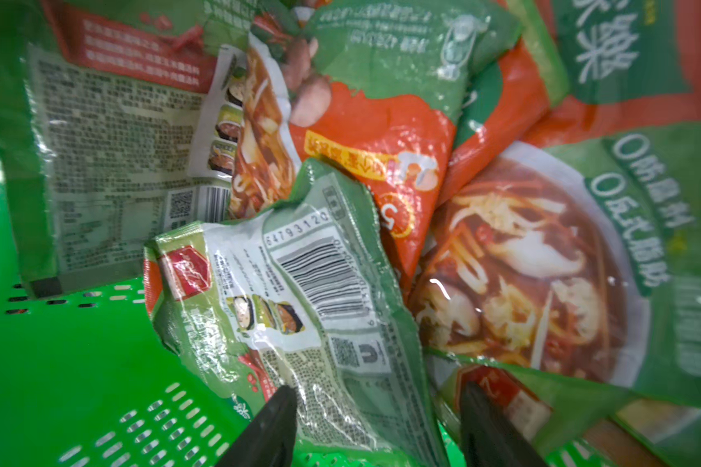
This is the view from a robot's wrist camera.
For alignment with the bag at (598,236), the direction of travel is right.
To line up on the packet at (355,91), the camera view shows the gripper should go up.
